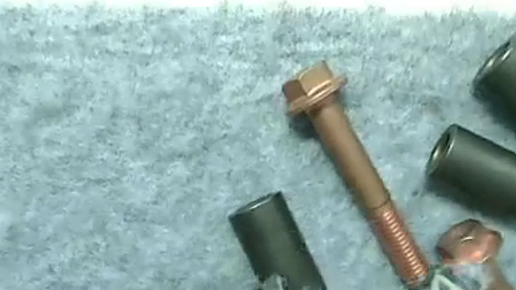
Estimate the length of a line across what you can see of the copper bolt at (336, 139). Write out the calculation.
Real span ~ 6.6 cm
Endpoints: (306, 70), (393, 267)
Span in the image = sqrt((393 - 306)**2 + (267 - 70)**2) = 215 px
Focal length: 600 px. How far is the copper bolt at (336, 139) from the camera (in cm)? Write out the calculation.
Distance = focal length * real span / span in the image = 600 * 6.6 / 215 = 18.4 cm
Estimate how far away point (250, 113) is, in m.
0.18
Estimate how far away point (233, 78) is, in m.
0.18
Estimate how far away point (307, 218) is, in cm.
18.8
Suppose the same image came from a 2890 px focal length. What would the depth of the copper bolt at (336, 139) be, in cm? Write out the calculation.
Distance = focal length * real span / span in the image = 2890 * 6.6 / 215 = 88.7 cm
